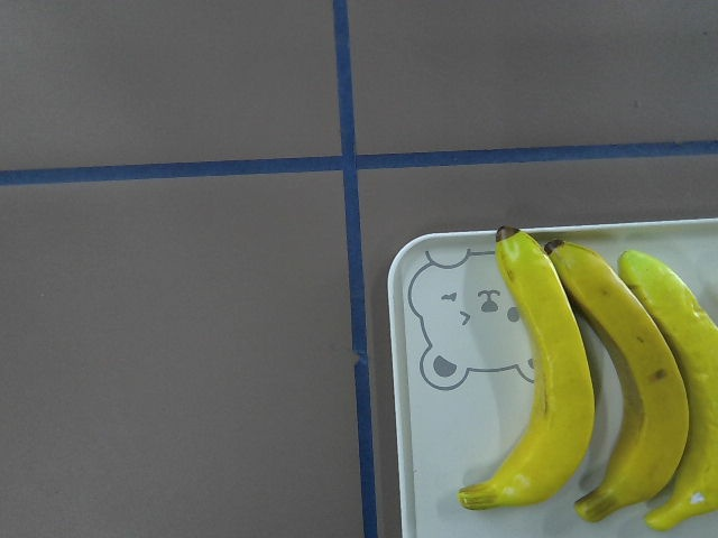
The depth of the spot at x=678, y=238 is 37.3cm.
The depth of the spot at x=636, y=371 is 34.3cm.
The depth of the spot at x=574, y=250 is 34.0cm.
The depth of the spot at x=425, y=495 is 36.4cm.
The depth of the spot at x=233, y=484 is 36.2cm.
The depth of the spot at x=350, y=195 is 36.0cm.
